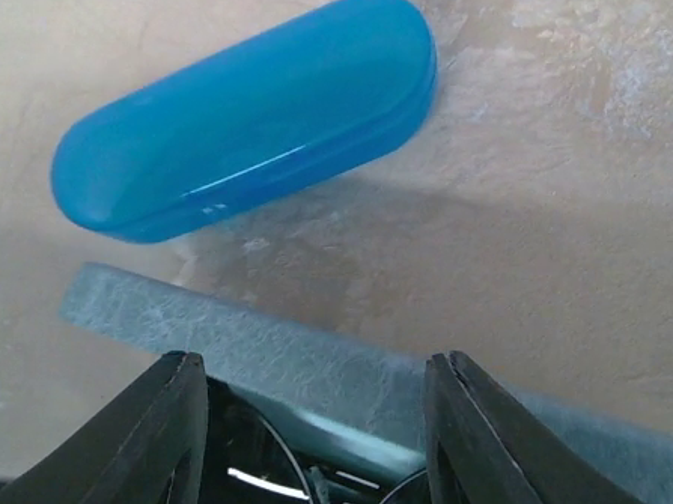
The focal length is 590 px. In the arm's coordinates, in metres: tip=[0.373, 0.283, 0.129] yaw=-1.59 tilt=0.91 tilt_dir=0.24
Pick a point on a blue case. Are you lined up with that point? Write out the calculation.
Blue case: at (244, 118)
Where the gripper would land, going straight down: (363, 399)
Offset right in the picture ~ -0.052 m
Offset up in the picture ~ 0.100 m
Picture right, in the arm's axes = (cos(yaw), sin(yaw)) = (cos(-1.59), sin(-1.59)) = (-0.019, -1.000)
Picture up, in the arm's axes = (-sin(yaw), cos(yaw)) = (1.000, -0.019)
Move = offset right * picture right + offset up * picture up = -0.052 * (-0.019, -1.000) + 0.100 * (1.000, -0.019) = (0.101, 0.050) m
New position = tip + move = (0.373, 0.283) + (0.101, 0.050) = (0.474, 0.333) m
Length of the move = sqrt(0.101**2 + 0.050**2) = 0.113 m
Lined up (within 0.02 m)? 0.113 >= 0.02, so no
